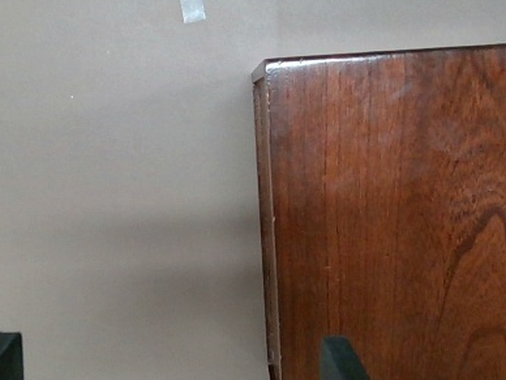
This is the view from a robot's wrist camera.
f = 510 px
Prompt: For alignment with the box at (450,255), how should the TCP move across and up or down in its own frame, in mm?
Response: right by 184, down by 25

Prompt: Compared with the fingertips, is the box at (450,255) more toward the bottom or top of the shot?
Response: top

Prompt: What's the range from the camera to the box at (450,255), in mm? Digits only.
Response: 356

